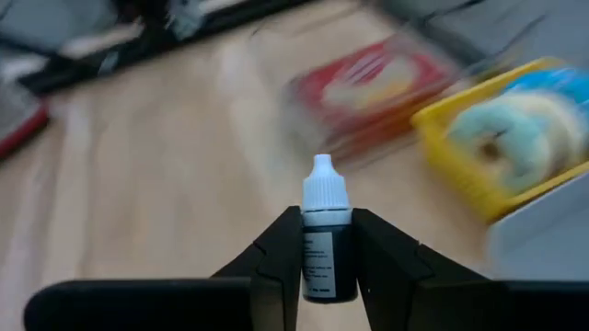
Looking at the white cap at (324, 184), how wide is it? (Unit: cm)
1.5

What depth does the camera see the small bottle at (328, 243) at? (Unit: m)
0.092

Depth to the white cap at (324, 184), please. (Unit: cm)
10.0

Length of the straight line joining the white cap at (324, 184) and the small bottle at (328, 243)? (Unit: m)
0.019

